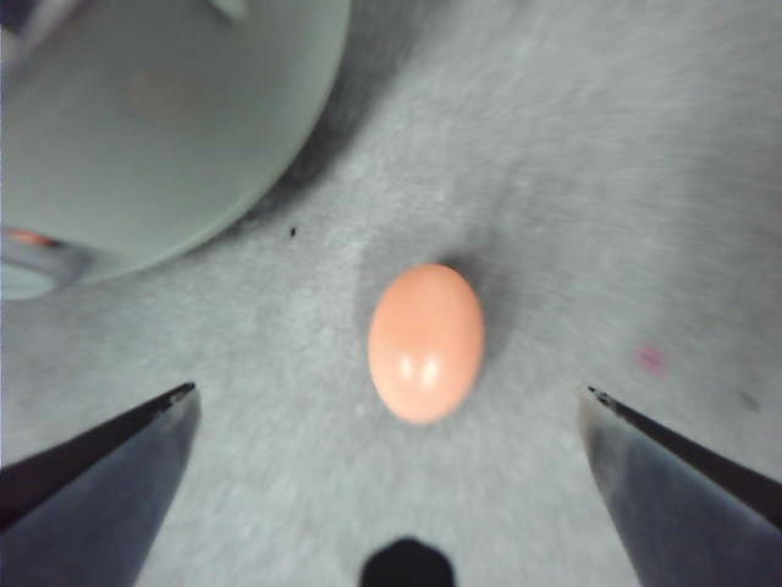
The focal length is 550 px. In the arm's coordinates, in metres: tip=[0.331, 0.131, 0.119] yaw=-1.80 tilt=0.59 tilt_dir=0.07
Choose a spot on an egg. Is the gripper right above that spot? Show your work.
Egg: at (424, 349)
Going straight down, the gripper lands at: (434, 398)
Offset right in the picture ≈ -0.003 m
Offset up in the picture ≈ 0.018 m
Picture right, in the arm's axes = (cos(yaw), sin(yaw)) = (cos(-1.80), sin(-1.80)) = (-0.227, -0.974)
Picture up, in the arm's axes = (-sin(yaw), cos(yaw)) = (0.974, -0.227)
Move = offset right × picture right + offset up × picture up = -0.003 × (-0.227, -0.974) + 0.018 × (0.974, -0.227) = (0.018, -0.001) m
New position = tip + move = (0.331, 0.131) + (0.018, -0.001) = (0.349, 0.130) m
Length of the move = √(0.018² + (-0.001)²) = 0.018 m
Lined up (within 0.02 m)? 0.018 < 0.02, so yes
